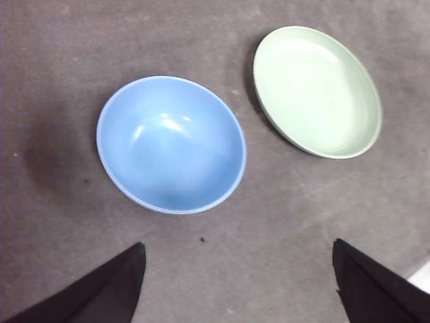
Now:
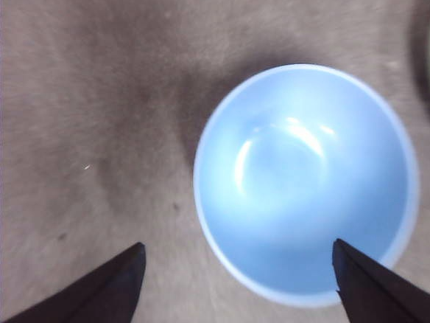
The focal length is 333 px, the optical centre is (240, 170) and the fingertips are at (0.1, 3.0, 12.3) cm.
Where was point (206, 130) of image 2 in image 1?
[101, 118]
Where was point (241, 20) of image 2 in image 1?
[129, 63]
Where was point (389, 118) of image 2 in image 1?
[225, 108]
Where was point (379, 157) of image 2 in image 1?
[224, 135]
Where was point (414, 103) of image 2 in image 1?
[252, 114]
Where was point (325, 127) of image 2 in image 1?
[188, 120]
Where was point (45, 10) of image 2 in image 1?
out of view
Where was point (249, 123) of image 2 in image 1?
[135, 117]
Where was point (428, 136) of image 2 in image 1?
[265, 134]
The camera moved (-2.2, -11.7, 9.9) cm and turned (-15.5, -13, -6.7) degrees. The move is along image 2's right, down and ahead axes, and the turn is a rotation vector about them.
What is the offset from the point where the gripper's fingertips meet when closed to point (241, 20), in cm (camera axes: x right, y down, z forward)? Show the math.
Same point in image 1: (129, 63)
Lens distortion: small
Without the rotation = (129, 63) rotated by (15.5, 13, 6.7) degrees = (219, -50)
Parallax in y = -50 − 20 = -70 px
Pixels from centre = -50 − 170 = -220 px
Depth = (focal length × move down − pixels from centre × move ahead) / parallax = (333 × (-11.7) − (-220) × 9.9) / (-70) = (-3896.1 − (-2178)) / (-70) = -1718.1 / (-70) = 24.5 cm
Right of the camera = (x − centre x) × depth / focal length = (241 − 240) × 24.5 / 333 = 0.1 cm
Down from the camera = (y − centre y) × depth / focal length = (20 − 170) × 24.5 / 333 = -11.0 cm
From the fingertips = (right, down, depth) − fingertips = (0.1, -11.0, 24.5) − (0.1, 3.0, 12.3) = (0.0, -14.0, 12.2) cm
Would the fingertips close on that exact spot? no
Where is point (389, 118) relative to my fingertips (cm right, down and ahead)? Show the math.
Same point in image 1: (225, 108)
Lens distortion: small
Without the rotation = (225, 108) rotated by (15.5, 13, 6.7) degrees = (318, 8)
Parallax in y = 8 − 118 = -110 px
Pixels from centre = 8 − 170 = -162 px
Depth = (focal length × move down − pixels from centre × move ahead) / parallax = (333 × (-11.7) − (-162) × 9.9) / (-110) = (-3896.1 − (-1603.8)) / (-110) = -2292.3 / (-110) = 20.8 cm
Right of the camera = (x − centre x) × depth / focal length = (389 − 240) × 20.8 / 333 = 9.3 cm
Down from the camera = (y − centre y) × depth / focal length = (118 − 170) × 20.8 / 333 = -3.2 cm
From the fingertips = (right, down, depth) − fingertips = (9.3, -3.2, 20.8) − (0.1, 3.0, 12.3) = (9.2, -6.2, 8.5) cm
Would the fingertips close on that exact spot? no
